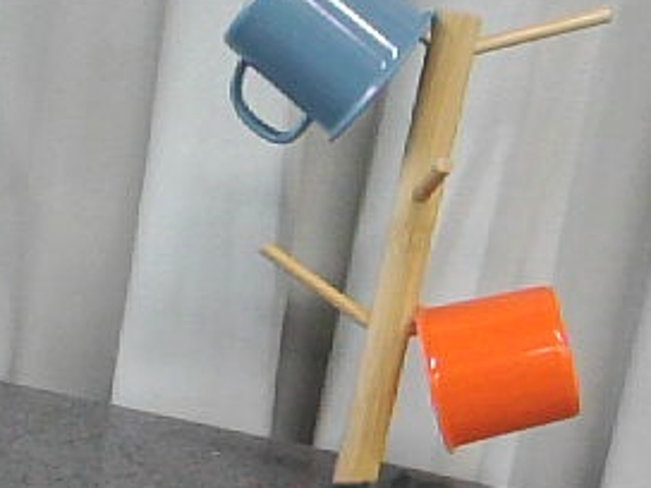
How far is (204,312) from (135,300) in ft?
0.154

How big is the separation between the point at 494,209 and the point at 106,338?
0.268m

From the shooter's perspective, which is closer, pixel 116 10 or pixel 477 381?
pixel 477 381

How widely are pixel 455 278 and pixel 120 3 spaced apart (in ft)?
0.850

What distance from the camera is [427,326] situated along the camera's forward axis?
1.822ft

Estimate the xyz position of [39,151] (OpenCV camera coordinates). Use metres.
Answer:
(-0.174, -0.056, 0.733)

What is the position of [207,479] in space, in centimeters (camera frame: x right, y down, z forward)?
(-6.7, 13.4, 67.2)

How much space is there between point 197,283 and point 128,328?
2.32 inches

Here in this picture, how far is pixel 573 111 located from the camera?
67.1 cm

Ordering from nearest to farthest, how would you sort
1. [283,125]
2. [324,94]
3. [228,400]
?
[324,94]
[283,125]
[228,400]

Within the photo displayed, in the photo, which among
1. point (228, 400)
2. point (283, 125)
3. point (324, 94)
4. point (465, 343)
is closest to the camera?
point (324, 94)

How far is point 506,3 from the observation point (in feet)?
2.158

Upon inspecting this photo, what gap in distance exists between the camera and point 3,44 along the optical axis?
695 mm

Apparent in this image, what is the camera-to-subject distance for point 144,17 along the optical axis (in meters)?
0.719

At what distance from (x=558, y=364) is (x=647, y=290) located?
0.568ft

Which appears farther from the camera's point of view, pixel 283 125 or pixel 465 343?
pixel 283 125

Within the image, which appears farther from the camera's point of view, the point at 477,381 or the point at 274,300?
the point at 274,300

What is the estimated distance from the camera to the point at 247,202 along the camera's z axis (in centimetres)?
70.0

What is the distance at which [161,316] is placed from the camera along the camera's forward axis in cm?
73.5

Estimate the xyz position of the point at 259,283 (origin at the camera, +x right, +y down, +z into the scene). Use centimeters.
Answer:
(-4.0, 2.4, 71.4)

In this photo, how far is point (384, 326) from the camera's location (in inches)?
21.97

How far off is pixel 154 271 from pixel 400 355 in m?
0.221

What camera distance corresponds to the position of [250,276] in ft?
2.338
